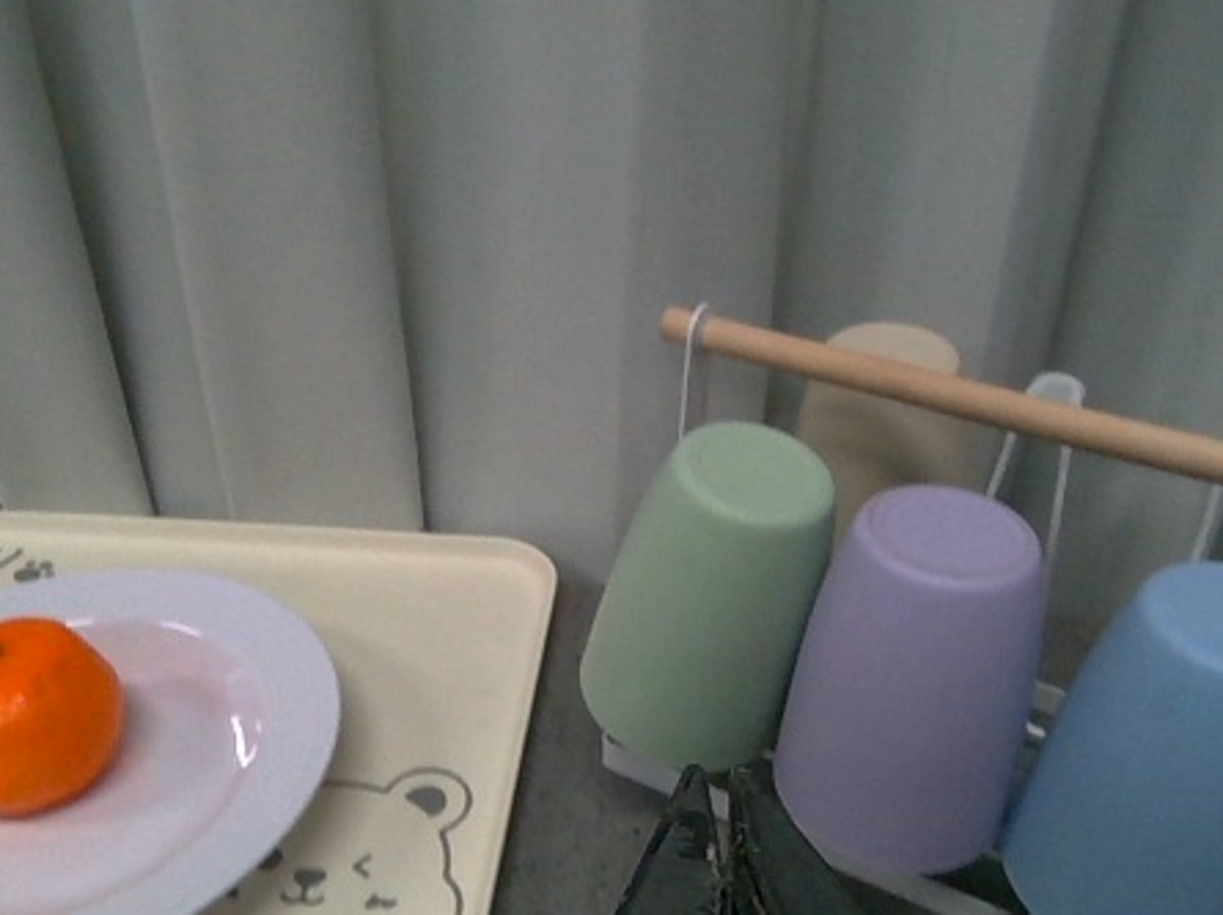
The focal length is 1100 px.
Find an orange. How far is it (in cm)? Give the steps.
Location: (15, 702)
Edges: (15, 619), (15, 814)
Size in the image = 814 − 619 = 195 px
True size ≈ 7.4 cm
Distance from the camera = focal length × true size / size in the image = 1100 × 7.4 / 195 = 41.7 cm
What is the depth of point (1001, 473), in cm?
39.9
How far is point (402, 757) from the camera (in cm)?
45.6
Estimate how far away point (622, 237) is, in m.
0.456
